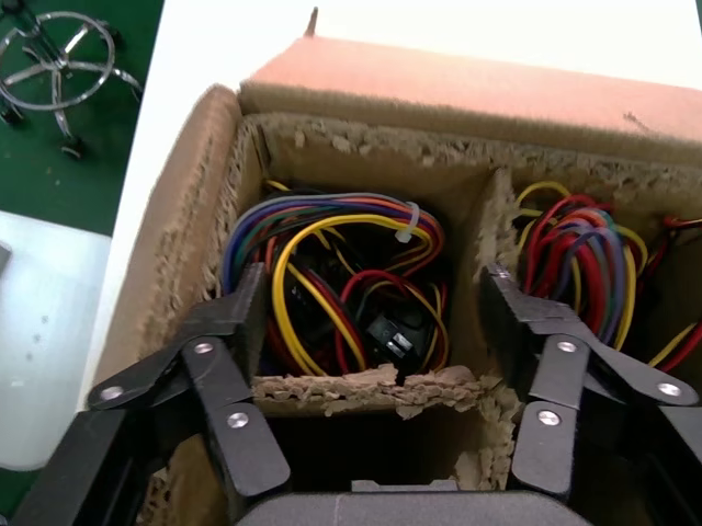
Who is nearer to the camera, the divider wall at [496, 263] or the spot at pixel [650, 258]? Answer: The divider wall at [496, 263]
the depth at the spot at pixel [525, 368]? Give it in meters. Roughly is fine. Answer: Approx. 0.12 m
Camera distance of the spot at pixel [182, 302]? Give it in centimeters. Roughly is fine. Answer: Approx. 14 cm
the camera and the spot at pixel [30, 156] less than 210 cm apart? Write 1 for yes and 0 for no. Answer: 1
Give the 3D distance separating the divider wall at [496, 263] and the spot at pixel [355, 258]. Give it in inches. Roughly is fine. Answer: Approx. 2 in
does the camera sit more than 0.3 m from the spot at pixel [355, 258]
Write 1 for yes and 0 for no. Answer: 0
